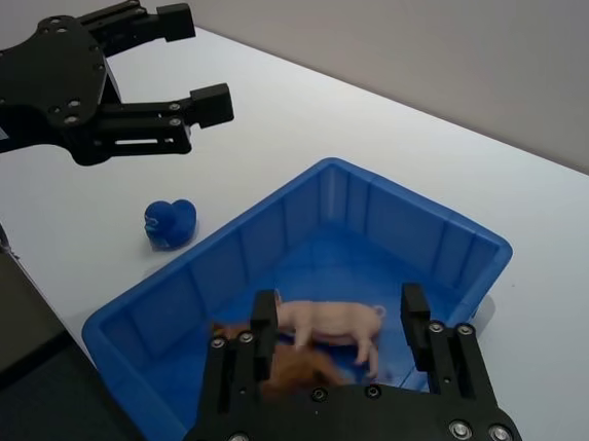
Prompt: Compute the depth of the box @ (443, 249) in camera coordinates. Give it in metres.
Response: 0.331 m

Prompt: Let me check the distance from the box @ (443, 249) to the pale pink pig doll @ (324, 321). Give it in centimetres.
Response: 11.5 cm

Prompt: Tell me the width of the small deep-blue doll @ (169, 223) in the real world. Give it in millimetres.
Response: 46 mm

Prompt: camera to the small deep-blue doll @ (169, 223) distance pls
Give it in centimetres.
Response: 36.7 cm

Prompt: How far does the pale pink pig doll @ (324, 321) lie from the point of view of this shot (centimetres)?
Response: 29.1 cm

